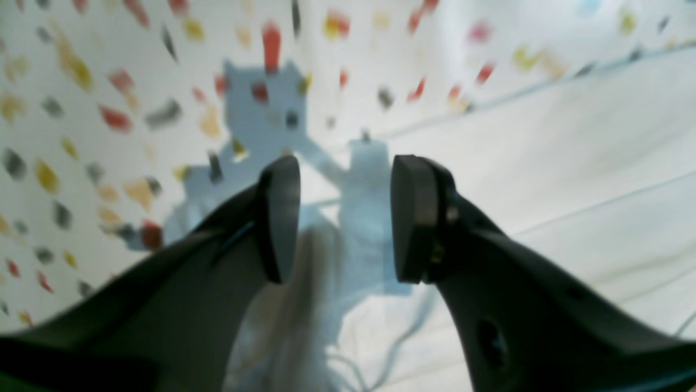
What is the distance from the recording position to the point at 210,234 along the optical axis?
0.075 m

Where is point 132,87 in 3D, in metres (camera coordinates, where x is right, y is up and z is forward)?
(-0.113, 0.057, 0.149)

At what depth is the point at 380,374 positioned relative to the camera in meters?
0.165

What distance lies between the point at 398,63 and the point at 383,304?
0.126m

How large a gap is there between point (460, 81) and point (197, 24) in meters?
0.135

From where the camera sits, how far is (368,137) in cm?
15.2

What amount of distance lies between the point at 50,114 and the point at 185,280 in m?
0.163

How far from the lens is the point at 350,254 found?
15.9cm

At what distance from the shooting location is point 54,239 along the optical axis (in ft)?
0.516

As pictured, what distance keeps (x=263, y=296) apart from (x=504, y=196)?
0.140 m

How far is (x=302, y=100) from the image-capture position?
0.150 metres

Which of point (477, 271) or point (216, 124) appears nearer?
point (477, 271)

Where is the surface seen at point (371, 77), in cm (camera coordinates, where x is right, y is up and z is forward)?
(0.9, 6.2, 14.9)

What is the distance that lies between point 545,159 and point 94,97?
0.770 ft

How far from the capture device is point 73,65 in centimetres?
14.7

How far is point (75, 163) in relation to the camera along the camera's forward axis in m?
0.153

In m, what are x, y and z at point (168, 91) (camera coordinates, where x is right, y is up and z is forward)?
(-0.094, 0.055, 0.149)

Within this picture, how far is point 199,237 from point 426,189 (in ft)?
0.203

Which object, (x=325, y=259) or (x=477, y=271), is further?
(x=325, y=259)

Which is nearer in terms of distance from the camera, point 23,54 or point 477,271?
point 477,271

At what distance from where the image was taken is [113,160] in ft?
0.502
